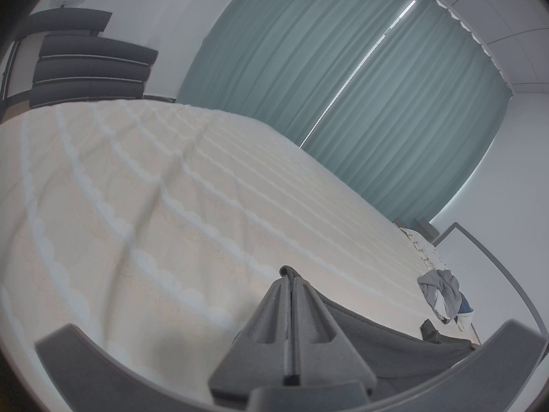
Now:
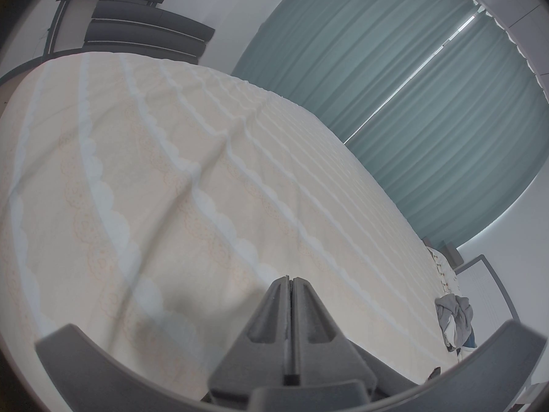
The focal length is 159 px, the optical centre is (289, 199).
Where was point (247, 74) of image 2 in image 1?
[194, 92]
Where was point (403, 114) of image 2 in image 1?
[353, 108]
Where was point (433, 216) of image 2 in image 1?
[399, 198]
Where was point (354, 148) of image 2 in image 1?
[312, 148]
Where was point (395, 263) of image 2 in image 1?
[365, 260]
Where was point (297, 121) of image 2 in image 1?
[244, 137]
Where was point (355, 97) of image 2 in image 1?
[304, 99]
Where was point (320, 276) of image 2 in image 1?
hidden
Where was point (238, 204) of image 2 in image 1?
[179, 254]
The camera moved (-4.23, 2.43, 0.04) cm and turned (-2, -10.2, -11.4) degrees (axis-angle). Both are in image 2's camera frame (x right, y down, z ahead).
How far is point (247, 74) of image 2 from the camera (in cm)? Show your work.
Same point in image 1: (194, 92)
Lens distortion: too large to triangulate
Depth by eye ~ 153.8 cm
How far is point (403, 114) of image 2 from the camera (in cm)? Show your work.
Same point in image 1: (353, 108)
Lens distortion: too large to triangulate
Depth by eye ~ 104.8 cm
